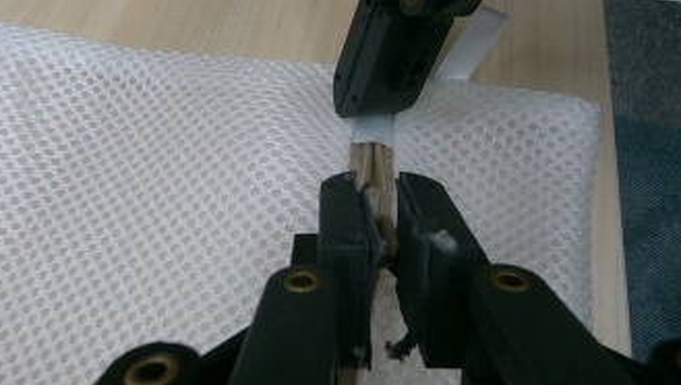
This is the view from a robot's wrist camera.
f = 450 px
Which is the more distant of point (613,321) and point (580,58)? Format: JSON -> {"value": "point (580,58)"}
How far from the camera would you say point (450,150) is in millimeters? Format: JSON -> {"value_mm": 142}
How far away from the viewer does point (137,226) sit in millimeters? Format: JSON -> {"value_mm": 144}
Which one's further back, point (83,100) or point (197,286)? Format: JSON -> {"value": "point (83,100)"}
Please report the distance between the lens and point (40,195). In millimeters, please. Format: JSON -> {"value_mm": 149}
How far is point (580,58) located from point (197,286) in millimeters? Format: JSON -> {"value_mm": 157}
Tell me the distance between point (137,226) and point (450,150). In millimeters, please. Format: JSON -> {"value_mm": 103}
